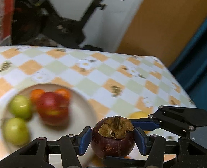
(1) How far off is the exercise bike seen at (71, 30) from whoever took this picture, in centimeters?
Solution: 96.7 cm
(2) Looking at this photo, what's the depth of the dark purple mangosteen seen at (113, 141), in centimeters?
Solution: 12.9 cm
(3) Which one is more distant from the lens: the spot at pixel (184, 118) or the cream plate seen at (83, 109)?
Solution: The cream plate seen at (83, 109)
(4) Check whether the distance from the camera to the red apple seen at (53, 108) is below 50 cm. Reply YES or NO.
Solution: YES
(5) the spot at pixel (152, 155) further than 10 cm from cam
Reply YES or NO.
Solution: NO
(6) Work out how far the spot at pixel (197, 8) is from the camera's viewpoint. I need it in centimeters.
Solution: 45.1 cm
